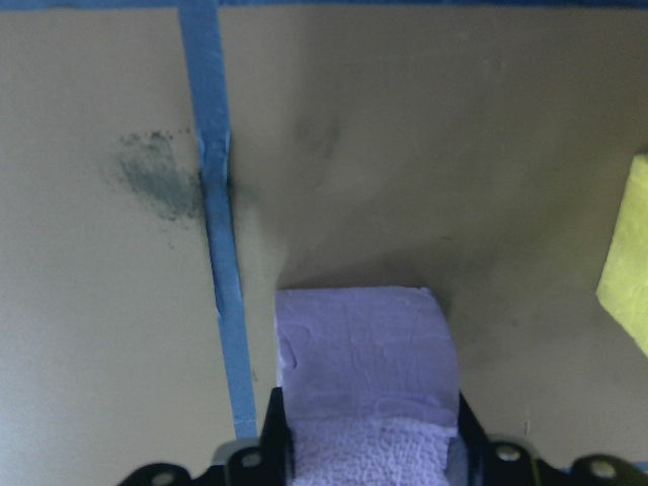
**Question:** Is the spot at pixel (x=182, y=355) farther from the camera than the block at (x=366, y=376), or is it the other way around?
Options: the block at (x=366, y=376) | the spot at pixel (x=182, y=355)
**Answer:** the spot at pixel (x=182, y=355)

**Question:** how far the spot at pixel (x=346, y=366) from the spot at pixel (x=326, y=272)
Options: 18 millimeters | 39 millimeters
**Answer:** 39 millimeters

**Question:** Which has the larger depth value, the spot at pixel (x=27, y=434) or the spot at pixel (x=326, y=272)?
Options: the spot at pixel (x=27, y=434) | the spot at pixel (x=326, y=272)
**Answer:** the spot at pixel (x=27, y=434)

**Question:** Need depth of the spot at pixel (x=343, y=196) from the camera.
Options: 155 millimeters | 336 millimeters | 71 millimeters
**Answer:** 155 millimeters

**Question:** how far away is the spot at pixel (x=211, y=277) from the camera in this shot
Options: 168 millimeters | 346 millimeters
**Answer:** 168 millimeters

